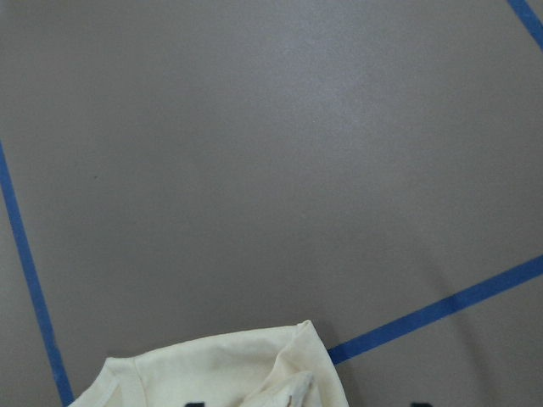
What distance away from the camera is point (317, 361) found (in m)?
0.242

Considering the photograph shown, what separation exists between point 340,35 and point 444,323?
0.685ft

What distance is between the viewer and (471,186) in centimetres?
24.9

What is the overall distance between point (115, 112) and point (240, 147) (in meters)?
0.109

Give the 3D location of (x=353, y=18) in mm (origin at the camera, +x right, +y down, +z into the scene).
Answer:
(59, -135, 287)

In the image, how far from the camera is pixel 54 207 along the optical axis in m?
0.306

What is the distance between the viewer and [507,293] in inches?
9.20

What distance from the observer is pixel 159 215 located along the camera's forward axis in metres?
0.288

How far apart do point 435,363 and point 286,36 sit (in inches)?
9.67

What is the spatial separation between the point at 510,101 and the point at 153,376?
0.978ft

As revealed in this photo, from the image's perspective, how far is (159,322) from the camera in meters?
0.273

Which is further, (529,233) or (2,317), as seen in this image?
(2,317)

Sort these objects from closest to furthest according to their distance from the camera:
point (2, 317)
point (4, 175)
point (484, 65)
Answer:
point (484, 65)
point (2, 317)
point (4, 175)

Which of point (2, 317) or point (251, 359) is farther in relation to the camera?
point (2, 317)

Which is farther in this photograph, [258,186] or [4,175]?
[4,175]

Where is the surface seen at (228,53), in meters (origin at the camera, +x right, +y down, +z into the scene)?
(-0.034, -0.114, 0.302)

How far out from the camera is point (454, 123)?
0.848 feet

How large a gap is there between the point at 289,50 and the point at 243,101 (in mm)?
51

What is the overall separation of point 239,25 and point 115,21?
0.109 meters

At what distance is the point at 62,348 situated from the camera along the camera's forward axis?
0.930 feet

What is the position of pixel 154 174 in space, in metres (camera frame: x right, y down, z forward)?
(-0.088, -0.021, 0.295)

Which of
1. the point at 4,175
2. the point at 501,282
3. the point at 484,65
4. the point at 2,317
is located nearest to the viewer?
the point at 501,282

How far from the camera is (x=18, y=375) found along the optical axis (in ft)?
0.938
